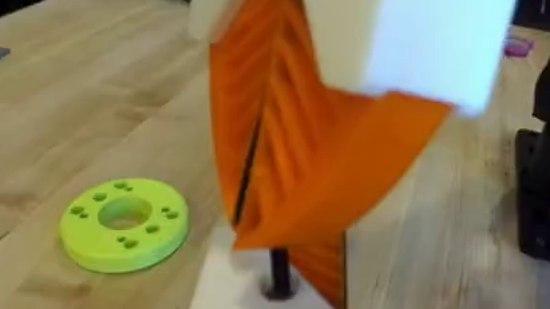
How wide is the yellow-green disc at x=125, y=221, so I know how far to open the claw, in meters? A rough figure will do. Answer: 0.09 m
